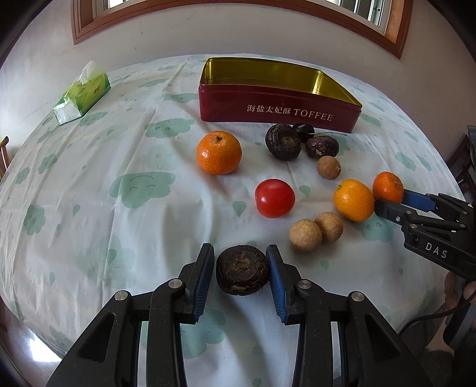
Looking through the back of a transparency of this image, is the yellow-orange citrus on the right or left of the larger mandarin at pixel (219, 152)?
left

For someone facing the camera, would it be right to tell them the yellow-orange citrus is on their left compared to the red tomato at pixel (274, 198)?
yes

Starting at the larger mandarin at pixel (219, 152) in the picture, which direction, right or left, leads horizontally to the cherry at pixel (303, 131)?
right

